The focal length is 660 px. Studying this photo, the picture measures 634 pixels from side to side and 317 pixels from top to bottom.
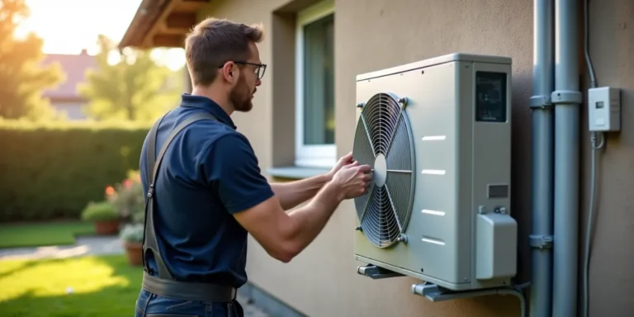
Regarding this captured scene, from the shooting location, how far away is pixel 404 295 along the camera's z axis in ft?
12.0

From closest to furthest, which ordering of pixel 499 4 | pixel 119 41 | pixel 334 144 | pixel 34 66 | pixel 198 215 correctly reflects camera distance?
pixel 198 215
pixel 499 4
pixel 334 144
pixel 119 41
pixel 34 66

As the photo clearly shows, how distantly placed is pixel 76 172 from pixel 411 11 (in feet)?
44.6

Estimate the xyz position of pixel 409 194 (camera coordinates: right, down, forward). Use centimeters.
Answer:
(37, 14, 265)

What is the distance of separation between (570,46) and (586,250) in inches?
29.0

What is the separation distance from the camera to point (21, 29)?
26.8 metres

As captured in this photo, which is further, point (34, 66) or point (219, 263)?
point (34, 66)

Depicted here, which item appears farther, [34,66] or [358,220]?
[34,66]

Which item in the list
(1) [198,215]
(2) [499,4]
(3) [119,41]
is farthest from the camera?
(3) [119,41]

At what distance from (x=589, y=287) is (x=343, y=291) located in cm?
236

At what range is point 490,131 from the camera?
7.98 ft

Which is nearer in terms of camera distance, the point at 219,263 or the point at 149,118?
the point at 219,263

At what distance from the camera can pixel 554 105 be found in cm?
244

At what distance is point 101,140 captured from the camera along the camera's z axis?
52.7 feet

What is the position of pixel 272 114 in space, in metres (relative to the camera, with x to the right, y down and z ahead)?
(-0.40, -0.40, 5.94)

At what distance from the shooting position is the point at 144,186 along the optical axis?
2578 millimetres

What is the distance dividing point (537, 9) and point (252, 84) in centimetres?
111

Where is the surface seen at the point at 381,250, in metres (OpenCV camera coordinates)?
(0.28, 0.40, 2.89)

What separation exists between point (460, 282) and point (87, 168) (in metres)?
14.7

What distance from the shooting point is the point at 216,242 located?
2266 millimetres

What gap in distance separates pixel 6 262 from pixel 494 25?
885 cm

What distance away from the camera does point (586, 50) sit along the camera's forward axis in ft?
7.75

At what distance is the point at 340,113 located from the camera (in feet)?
15.1
